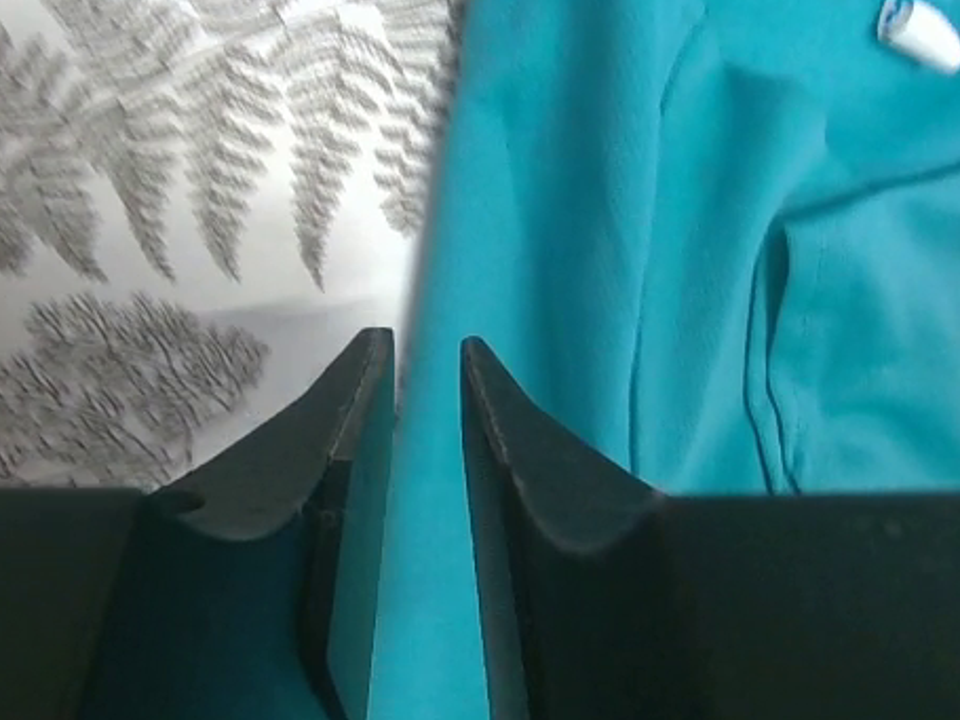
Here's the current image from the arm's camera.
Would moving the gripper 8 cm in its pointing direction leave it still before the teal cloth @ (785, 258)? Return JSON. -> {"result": false}
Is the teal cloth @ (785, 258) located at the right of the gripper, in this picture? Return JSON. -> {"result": true}
